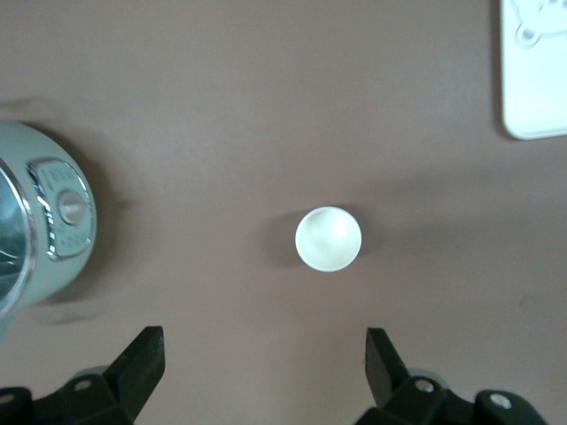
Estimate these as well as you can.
In gripper coordinates, how is the cooker seen at 40,232 offset from the fingertips?
A. 25.5 cm to the left, 2.7 cm down, 20.5 cm forward
B. 25.5 cm to the right, 2.7 cm down, 20.5 cm forward
C. 25.5 cm to the right, 2.7 cm up, 20.5 cm forward
D. 25.5 cm to the left, 2.7 cm up, 20.5 cm forward
Answer: D
